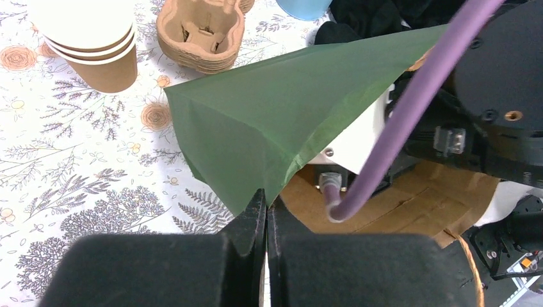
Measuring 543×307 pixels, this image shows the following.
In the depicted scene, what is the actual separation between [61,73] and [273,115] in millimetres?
356

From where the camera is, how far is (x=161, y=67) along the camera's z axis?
40.0 centimetres

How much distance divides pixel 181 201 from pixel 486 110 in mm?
324

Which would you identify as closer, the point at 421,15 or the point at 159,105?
the point at 159,105

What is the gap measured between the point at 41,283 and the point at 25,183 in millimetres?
112

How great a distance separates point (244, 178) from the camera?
0.524 feet

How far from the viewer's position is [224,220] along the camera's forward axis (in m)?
0.36

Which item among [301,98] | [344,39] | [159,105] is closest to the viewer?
[301,98]

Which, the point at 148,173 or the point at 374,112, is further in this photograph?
the point at 148,173

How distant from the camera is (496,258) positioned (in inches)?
17.76

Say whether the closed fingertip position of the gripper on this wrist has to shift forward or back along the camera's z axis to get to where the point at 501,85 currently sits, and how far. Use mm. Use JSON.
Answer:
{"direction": "back", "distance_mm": 40}

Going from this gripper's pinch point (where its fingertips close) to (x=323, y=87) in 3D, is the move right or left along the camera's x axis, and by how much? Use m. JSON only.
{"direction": "right", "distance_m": 0.031}

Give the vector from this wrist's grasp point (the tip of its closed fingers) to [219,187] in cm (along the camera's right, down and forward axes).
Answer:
(-3.4, 0.2, 3.8)

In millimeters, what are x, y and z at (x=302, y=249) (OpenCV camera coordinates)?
(4, 12, 35)

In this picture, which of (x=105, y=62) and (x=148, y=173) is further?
(x=148, y=173)

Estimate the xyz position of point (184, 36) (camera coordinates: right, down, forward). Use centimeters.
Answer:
(-12.6, -17.1, 38.9)

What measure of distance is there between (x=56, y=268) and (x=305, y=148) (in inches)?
4.14

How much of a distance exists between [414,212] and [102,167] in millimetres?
348

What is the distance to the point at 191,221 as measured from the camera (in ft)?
1.14

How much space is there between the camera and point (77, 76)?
362 mm

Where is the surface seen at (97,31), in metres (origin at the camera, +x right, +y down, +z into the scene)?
(-0.172, -0.123, 0.267)

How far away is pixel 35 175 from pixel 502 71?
425 mm

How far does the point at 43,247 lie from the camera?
0.976ft

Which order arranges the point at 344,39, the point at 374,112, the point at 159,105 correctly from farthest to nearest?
the point at 344,39 → the point at 159,105 → the point at 374,112

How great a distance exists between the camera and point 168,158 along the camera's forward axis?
0.36 metres

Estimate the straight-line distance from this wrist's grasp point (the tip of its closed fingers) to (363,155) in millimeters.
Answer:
66

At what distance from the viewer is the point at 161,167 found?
1.172ft
